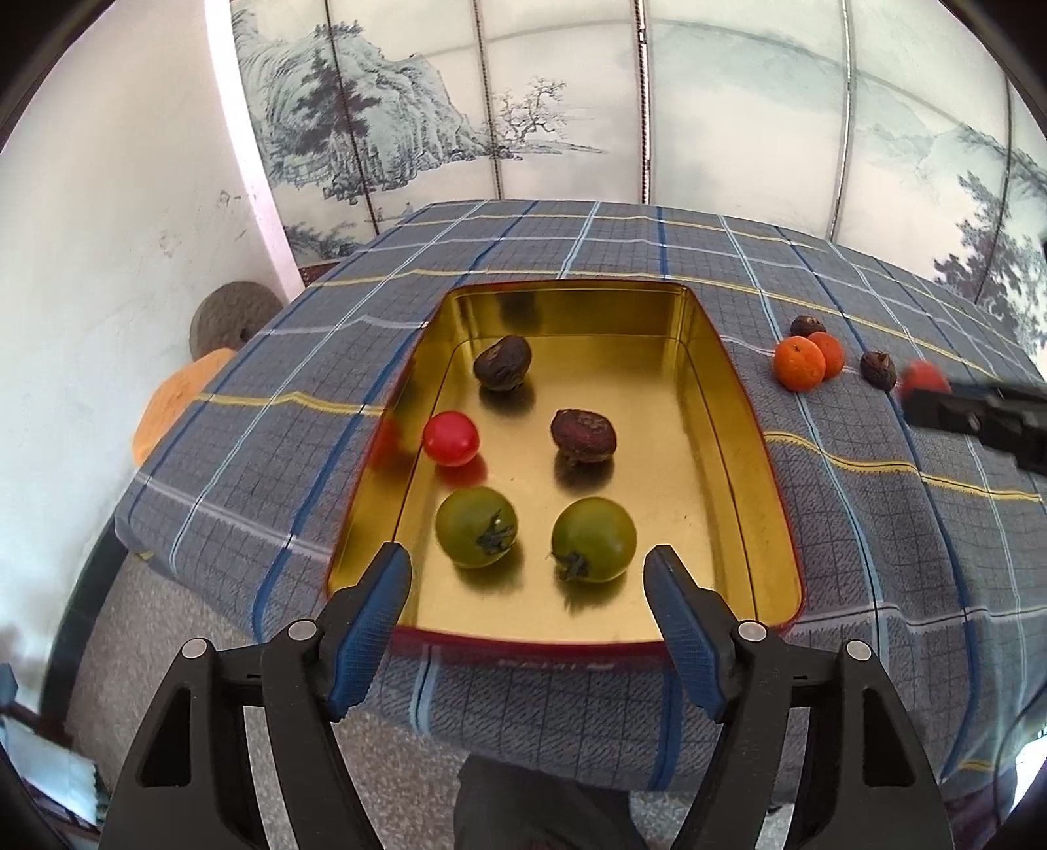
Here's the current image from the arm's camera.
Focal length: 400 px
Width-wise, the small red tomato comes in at 3.1 centimeters.
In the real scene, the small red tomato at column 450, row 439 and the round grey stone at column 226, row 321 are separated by 153.3 centimeters, point to point.
